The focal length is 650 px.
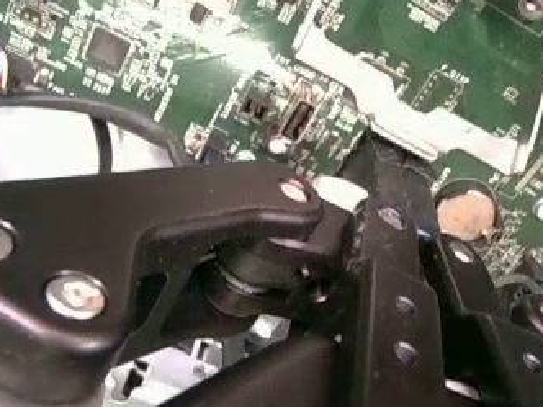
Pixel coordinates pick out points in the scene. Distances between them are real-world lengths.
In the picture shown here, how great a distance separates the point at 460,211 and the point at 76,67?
128 millimetres

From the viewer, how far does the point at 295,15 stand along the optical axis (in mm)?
187

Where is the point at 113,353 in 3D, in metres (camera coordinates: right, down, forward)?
(-0.017, 0.016, 0.070)

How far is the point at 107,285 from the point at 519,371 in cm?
5.6

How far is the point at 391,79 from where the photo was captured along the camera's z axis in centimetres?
19.3

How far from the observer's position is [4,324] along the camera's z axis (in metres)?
0.066

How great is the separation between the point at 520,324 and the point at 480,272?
1.6 centimetres

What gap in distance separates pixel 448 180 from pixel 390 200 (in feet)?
0.276

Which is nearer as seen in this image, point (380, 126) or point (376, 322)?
point (376, 322)

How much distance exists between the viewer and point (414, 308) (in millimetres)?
91

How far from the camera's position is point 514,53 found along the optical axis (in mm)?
184

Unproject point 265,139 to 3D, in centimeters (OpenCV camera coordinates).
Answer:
(-0.1, -2.0, 20.6)

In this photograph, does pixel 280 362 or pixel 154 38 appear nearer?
pixel 280 362

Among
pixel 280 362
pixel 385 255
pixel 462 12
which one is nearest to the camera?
pixel 280 362

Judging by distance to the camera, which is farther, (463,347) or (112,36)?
(112,36)

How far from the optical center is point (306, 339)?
0.283 ft

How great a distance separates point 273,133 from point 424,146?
1.86 inches

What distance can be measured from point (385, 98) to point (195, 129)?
0.198 feet

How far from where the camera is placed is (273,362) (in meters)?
0.080

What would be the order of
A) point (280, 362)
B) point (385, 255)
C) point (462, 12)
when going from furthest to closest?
point (462, 12) → point (385, 255) → point (280, 362)

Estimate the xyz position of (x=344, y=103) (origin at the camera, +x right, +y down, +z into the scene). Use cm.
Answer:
(2.3, -3.1, 19.9)

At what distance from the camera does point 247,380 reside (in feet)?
0.245

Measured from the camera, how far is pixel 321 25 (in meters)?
0.187
